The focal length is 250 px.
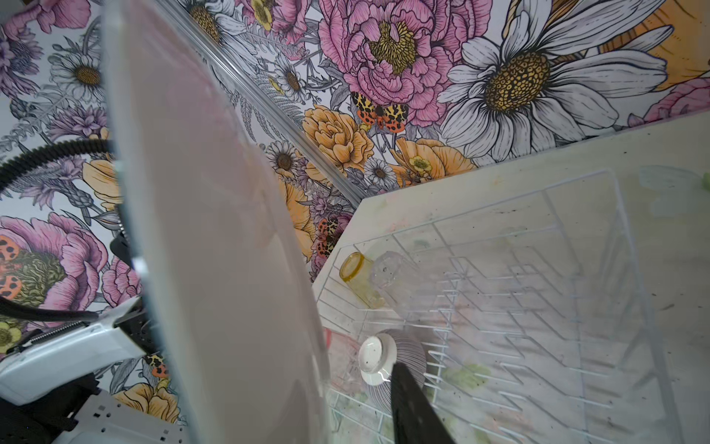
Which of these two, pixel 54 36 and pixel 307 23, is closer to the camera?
pixel 307 23

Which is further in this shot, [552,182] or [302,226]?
[302,226]

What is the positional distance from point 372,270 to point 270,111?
67.5 cm

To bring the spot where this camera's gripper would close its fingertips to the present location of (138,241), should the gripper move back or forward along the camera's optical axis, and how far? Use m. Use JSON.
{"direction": "back", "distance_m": 0.051}

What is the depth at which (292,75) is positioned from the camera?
68.2 centimetres

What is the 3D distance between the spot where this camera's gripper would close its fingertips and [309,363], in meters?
0.016

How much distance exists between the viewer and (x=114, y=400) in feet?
1.304

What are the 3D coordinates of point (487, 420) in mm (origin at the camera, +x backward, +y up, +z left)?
(-287, -201, -161)

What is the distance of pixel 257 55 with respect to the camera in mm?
695

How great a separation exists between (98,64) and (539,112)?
3.323 feet

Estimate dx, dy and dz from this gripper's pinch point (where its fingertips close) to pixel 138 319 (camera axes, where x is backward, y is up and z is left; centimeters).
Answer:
(-19.1, -4.0, 24.0)

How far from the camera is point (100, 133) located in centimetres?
63.6

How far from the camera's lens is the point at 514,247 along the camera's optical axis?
386 millimetres

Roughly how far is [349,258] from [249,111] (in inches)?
24.55

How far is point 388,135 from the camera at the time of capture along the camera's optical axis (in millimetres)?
667

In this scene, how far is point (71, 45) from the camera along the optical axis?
612mm

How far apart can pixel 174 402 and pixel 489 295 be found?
849 mm

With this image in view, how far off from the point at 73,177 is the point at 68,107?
0.522ft

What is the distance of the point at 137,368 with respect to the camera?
2.160 feet

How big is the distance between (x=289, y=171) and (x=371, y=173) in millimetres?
292

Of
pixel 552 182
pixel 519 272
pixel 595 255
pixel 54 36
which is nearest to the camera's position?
pixel 595 255

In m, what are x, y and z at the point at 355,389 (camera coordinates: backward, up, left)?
(-0.459, -0.267, -0.014)

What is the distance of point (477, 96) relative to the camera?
0.465m

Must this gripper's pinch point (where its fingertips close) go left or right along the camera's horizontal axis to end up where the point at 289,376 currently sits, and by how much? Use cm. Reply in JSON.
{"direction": "left", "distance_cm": 1.8}

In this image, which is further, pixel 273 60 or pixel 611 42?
pixel 273 60

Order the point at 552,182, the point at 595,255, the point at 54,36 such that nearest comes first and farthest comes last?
the point at 595,255 < the point at 552,182 < the point at 54,36

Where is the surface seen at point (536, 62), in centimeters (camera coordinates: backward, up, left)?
(-37.9, 24.7, -28.7)
